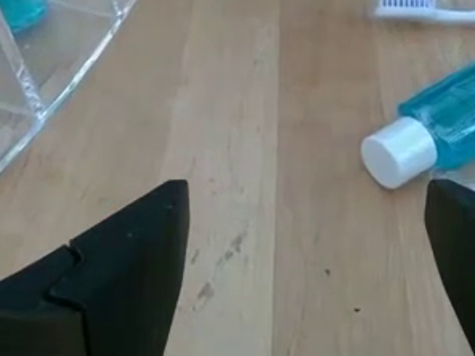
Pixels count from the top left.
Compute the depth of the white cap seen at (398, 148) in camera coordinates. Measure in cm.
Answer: 20 centimeters
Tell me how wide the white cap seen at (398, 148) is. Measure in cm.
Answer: 3 centimeters
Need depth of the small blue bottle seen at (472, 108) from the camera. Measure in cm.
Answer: 21 centimeters
